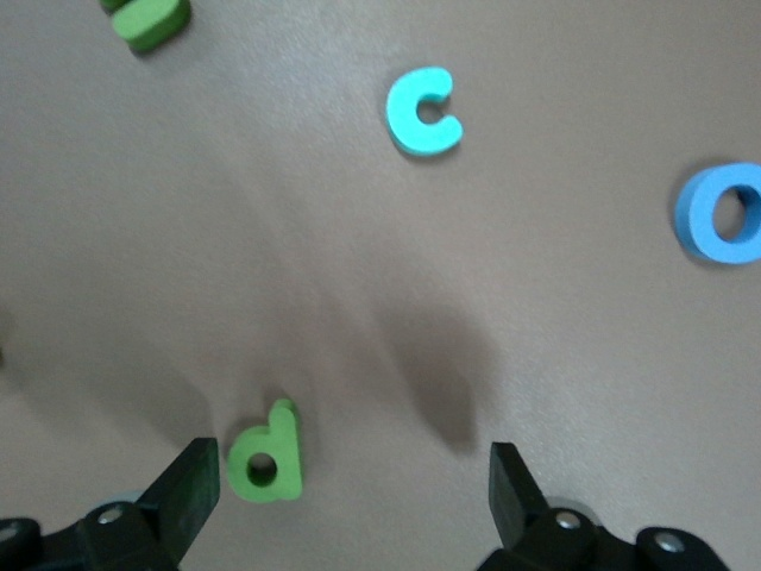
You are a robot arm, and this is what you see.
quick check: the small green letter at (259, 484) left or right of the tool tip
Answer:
left
